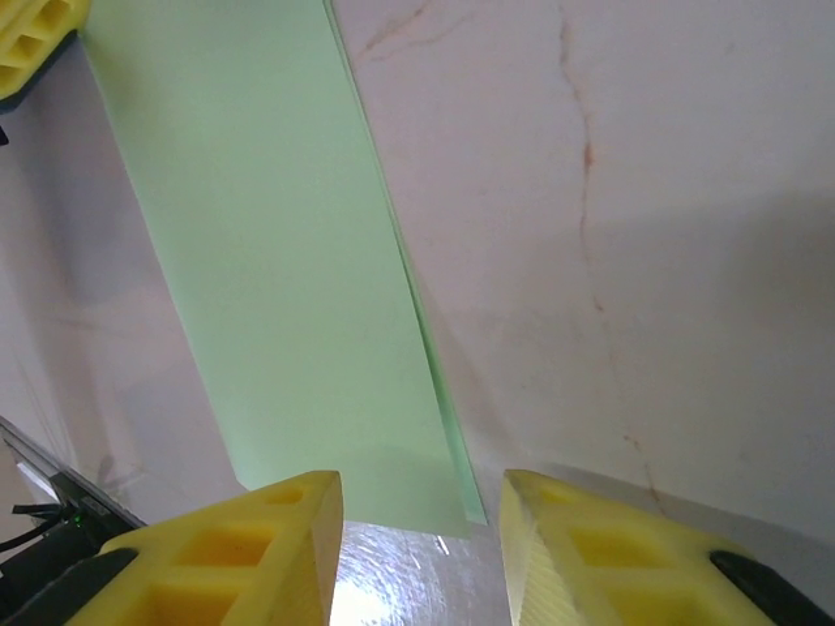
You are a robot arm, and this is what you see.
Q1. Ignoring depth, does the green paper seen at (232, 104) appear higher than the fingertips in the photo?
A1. Yes.

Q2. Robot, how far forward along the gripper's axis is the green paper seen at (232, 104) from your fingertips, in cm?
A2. Around 5.8 cm forward.

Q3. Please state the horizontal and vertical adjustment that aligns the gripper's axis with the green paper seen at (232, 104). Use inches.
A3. You'd move 1.7 in to the left and 2.5 in up.

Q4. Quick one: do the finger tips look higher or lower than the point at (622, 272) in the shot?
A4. In the shot, the finger tips appear lower than the point at (622, 272).

